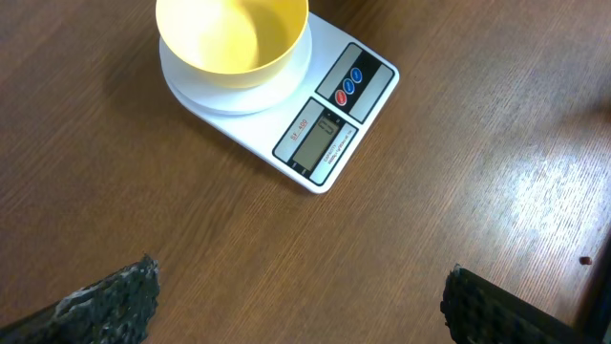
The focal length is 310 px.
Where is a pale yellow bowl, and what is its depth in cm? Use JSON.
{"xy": [234, 37], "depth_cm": 28.4}
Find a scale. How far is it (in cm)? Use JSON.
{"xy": [300, 118], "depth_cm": 28.9}
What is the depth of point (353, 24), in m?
0.34
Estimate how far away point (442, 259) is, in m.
0.29
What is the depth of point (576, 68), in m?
0.34
